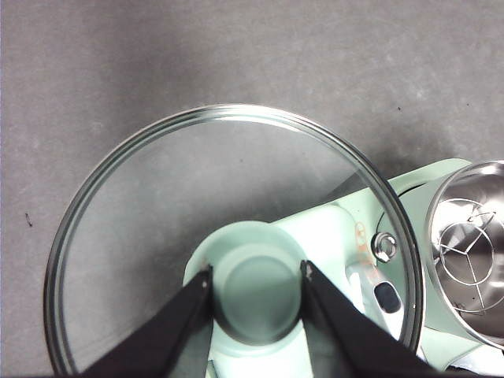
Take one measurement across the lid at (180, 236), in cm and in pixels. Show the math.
Actual size ≈ 14.5 cm
Edges: (53, 245), (407, 221)
Apparent size = √((407 − 53)² + (245 − 221)²) = 355 px
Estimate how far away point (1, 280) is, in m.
0.318
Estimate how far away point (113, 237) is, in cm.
33.4
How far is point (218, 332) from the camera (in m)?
0.111
